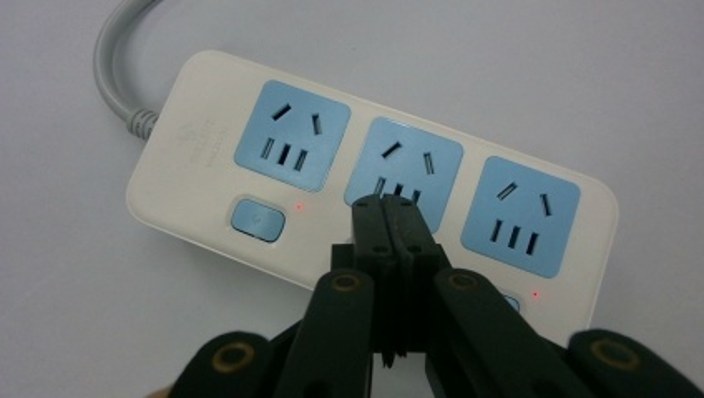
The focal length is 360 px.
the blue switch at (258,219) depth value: 0.12m
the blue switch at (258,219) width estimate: 0.01m
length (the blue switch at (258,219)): 0.02m
